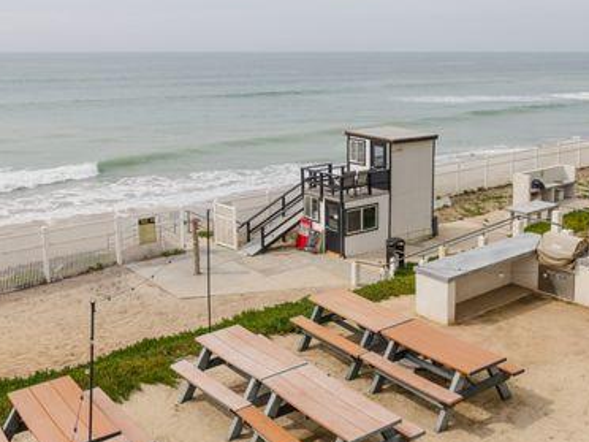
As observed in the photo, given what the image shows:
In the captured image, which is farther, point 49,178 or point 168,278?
point 49,178

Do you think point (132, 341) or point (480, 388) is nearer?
point (480, 388)

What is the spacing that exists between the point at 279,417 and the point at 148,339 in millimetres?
5327

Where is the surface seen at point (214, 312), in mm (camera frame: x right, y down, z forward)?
(-1703, 1971, 15254)

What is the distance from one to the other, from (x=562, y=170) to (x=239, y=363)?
1861 cm

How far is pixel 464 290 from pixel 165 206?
19441mm

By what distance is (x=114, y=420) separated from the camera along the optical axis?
765cm

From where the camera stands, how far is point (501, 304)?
40.6ft

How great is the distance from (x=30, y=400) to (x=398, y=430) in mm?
4102

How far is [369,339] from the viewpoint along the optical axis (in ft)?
33.7

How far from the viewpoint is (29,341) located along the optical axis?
47.2ft

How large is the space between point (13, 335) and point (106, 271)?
4.34 metres

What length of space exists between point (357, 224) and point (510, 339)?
28.9 ft

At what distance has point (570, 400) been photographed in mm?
9017

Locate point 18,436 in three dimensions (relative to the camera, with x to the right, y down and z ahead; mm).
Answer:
(-3278, 2562, 8683)

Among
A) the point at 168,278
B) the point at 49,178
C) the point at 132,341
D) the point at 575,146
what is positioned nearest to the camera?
the point at 132,341

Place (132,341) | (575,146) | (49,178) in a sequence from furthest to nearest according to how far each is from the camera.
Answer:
(49,178) > (575,146) > (132,341)

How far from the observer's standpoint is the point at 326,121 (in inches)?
2533

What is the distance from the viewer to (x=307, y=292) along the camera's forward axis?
53.6 ft

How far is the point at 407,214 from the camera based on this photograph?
801 inches

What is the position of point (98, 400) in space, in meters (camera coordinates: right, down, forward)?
(-2.19, 2.01, 8.12)

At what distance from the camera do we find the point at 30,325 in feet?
50.3

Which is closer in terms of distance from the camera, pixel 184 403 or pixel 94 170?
pixel 184 403
